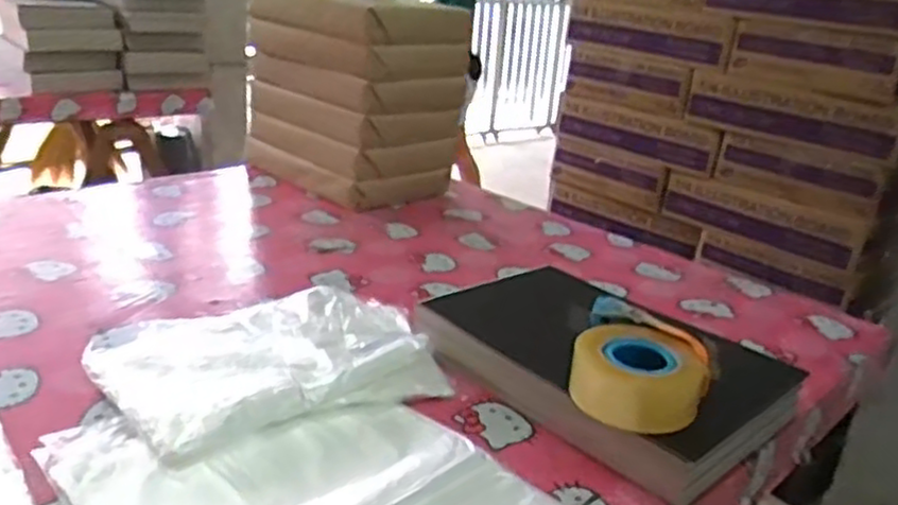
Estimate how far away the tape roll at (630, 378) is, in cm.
78.5
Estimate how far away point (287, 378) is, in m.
0.850
